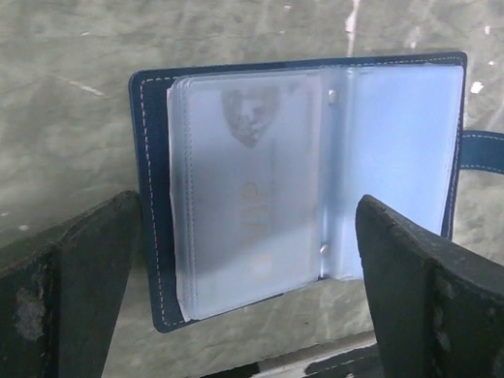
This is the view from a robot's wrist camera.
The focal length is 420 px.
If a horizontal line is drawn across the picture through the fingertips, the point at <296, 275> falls below it.
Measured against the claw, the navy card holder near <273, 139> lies right.
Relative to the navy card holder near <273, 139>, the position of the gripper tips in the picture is lower.
